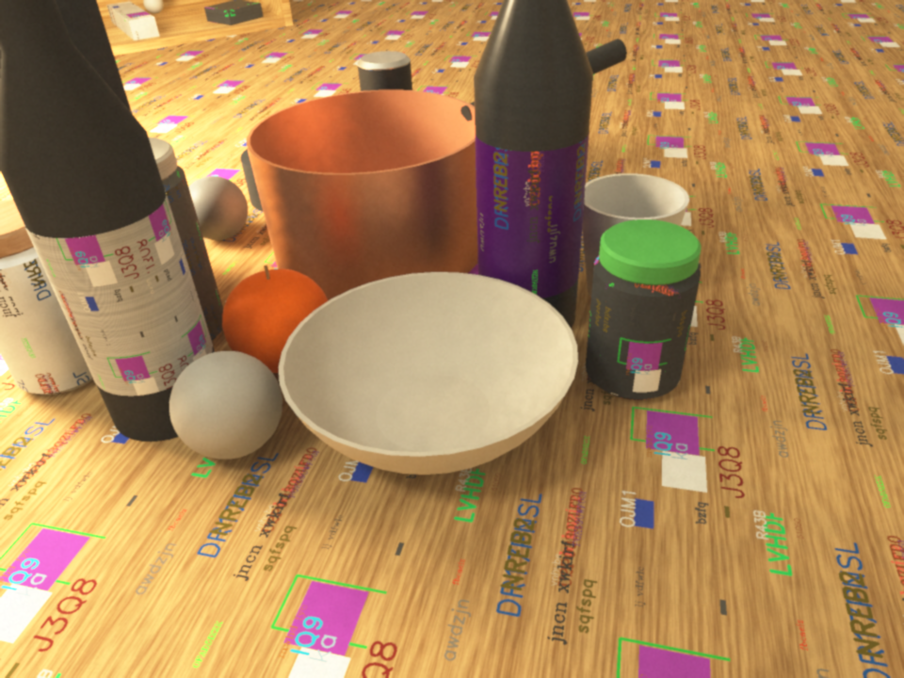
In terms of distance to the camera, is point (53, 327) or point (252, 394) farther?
point (53, 327)

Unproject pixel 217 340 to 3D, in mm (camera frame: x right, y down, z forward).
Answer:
(-183, 1, 549)

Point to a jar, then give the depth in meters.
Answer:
(641,308), 0.422 meters

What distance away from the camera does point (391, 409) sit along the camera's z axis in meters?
0.47

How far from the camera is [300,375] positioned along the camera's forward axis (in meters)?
0.45

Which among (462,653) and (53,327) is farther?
(53,327)

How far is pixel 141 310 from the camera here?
1.331 feet

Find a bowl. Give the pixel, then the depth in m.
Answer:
(428,370), 0.499 m

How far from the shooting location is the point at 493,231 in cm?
48.4

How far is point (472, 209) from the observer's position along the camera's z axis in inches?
23.00

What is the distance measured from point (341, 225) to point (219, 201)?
0.17m

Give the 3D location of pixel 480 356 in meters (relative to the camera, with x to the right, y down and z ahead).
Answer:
(0.020, 0.012, 0.498)

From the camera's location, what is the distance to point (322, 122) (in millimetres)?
670

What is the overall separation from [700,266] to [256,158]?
14.95 inches

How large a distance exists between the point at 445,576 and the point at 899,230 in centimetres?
54.4

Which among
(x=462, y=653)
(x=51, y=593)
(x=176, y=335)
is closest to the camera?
(x=462, y=653)

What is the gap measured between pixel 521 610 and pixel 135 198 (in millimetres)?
296

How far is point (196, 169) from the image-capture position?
2.734 ft

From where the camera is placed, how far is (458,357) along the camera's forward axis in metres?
0.50
